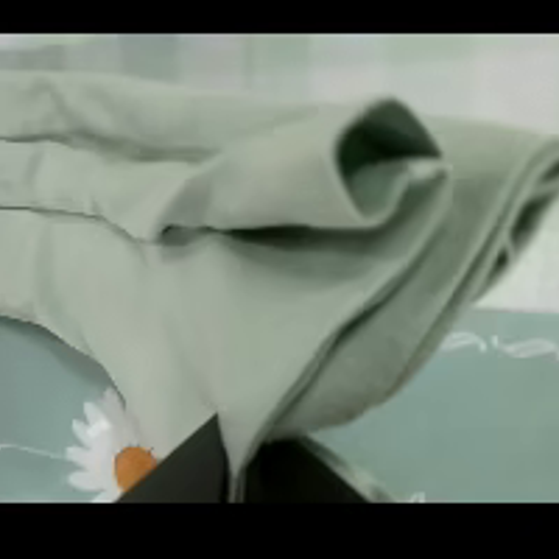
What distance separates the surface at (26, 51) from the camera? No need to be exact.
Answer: 41 cm.
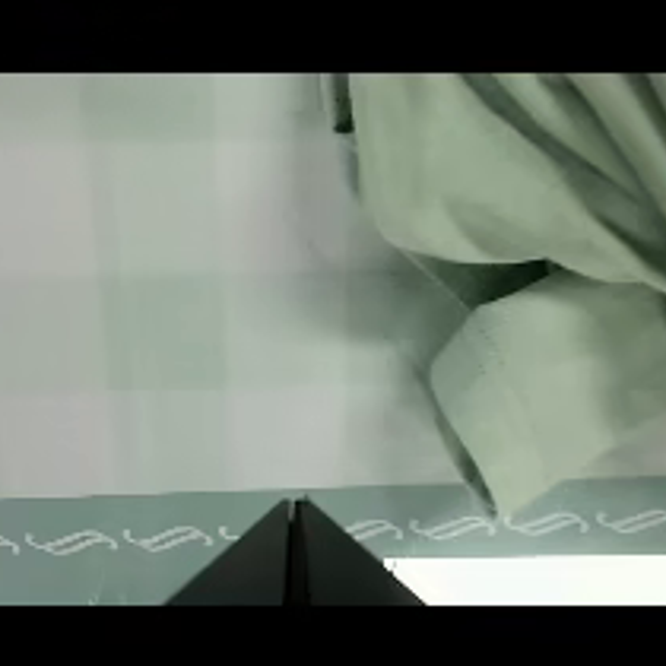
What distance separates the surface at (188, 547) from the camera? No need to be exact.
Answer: 27 cm.
